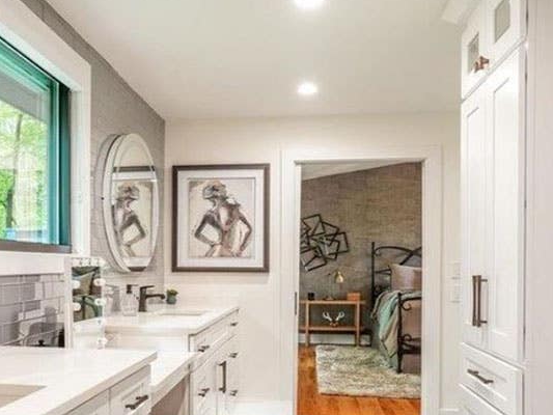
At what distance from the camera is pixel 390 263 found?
7.87 metres

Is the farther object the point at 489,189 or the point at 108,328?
the point at 108,328

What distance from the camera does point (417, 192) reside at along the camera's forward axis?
805 cm

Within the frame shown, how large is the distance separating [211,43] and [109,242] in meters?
1.22

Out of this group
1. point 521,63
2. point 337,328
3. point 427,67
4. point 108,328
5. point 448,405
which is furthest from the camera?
point 337,328

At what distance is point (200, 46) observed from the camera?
278cm

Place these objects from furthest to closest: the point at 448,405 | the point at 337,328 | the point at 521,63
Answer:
the point at 337,328 > the point at 448,405 > the point at 521,63

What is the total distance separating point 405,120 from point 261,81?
1.30 metres

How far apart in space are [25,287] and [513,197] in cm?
185

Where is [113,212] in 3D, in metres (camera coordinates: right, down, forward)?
(-0.97, 0.03, 2.96)

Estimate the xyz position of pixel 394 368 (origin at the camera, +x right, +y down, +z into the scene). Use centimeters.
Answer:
(127, 178, 563)

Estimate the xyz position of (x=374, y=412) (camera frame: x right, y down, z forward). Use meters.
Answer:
(0.76, 1.65, 4.07)

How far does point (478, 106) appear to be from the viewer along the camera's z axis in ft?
7.26

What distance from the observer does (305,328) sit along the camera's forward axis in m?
7.34

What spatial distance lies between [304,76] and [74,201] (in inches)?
62.8

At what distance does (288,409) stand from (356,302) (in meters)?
3.70

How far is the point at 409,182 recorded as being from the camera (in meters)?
8.02

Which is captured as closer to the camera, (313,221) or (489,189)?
(489,189)

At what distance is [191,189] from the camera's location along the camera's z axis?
4072 mm

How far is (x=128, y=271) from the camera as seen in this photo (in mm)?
3164

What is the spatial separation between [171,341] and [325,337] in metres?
5.40

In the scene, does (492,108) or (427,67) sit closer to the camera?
(492,108)

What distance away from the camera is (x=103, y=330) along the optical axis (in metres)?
2.22
